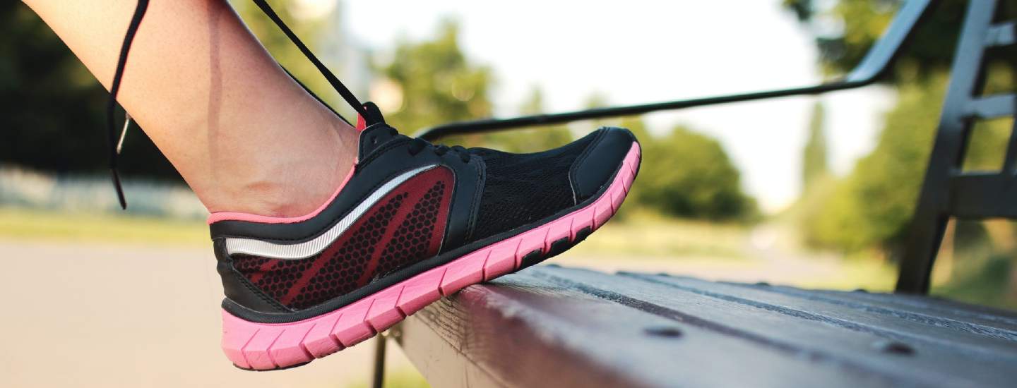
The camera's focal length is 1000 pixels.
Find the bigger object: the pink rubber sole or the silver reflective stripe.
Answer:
the pink rubber sole
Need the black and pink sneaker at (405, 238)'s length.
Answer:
~10.4 inches
